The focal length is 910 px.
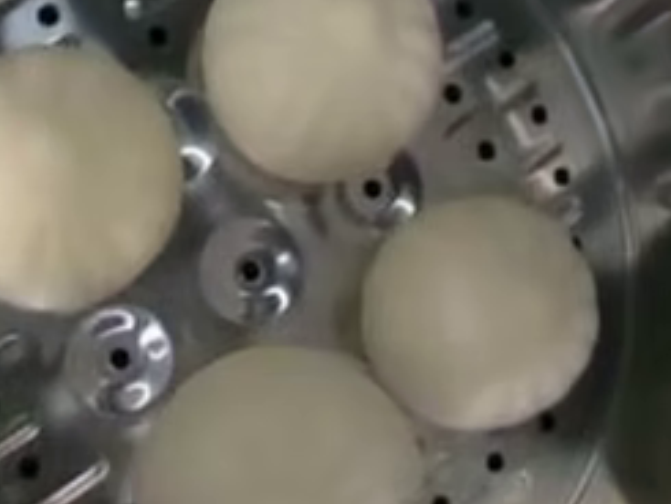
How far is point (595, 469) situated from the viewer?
31.0 centimetres

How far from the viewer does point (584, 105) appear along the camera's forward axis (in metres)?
0.319

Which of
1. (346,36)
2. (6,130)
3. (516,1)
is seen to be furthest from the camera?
(516,1)

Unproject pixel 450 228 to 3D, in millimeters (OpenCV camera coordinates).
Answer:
(35, -7, 291)

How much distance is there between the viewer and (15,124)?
235 millimetres

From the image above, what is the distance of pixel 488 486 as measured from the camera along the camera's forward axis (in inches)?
12.17

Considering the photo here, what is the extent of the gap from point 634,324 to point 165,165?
0.530 ft

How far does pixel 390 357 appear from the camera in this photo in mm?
290

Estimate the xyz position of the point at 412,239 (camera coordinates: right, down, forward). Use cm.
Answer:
(2.3, -0.3, 29.4)

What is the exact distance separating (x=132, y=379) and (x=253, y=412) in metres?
0.062

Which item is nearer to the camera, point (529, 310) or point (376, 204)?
point (529, 310)

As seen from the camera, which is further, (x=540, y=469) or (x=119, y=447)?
(x=540, y=469)

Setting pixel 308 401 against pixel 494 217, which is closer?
pixel 308 401

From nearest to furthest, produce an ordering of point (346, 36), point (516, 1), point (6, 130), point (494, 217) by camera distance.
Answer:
point (6, 130), point (346, 36), point (494, 217), point (516, 1)

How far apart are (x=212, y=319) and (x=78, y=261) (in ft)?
0.187

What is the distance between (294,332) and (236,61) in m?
0.088

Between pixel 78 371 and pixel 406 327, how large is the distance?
103 millimetres

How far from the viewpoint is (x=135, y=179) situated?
0.822 feet

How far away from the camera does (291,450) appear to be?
0.761 ft

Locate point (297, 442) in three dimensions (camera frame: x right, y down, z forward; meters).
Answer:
(-0.010, 0.049, 0.233)

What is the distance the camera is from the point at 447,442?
30.8 centimetres

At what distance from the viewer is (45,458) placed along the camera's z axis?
26.8 cm

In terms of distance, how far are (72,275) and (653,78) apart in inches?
7.13
